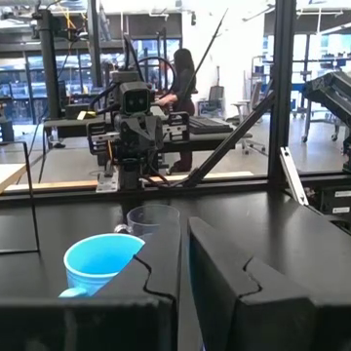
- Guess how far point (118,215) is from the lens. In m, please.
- That's 0.645 m.
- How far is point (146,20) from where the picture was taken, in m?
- The depth is 4.232 m.
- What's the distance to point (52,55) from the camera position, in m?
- Point (52,55) sits about 1.235 m away.
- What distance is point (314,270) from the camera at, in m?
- Maybe 0.448 m.
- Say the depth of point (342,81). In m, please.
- I'd estimate 0.871 m.
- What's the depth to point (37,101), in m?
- 4.526 m from the camera.
